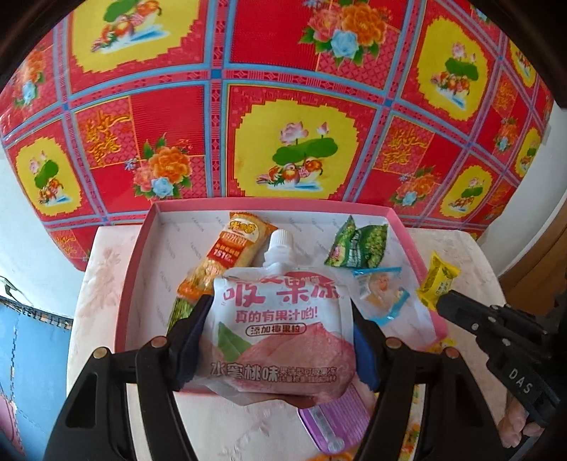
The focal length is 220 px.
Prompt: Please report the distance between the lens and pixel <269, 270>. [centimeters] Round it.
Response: It's about 11 centimeters away.

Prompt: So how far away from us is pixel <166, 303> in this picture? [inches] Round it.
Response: 7 inches, roughly.

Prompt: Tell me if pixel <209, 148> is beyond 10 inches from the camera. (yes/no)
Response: no

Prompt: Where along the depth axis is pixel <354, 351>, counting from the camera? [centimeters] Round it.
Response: 8 centimeters.

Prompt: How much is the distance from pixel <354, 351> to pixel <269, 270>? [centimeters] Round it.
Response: It comes to 6 centimeters.

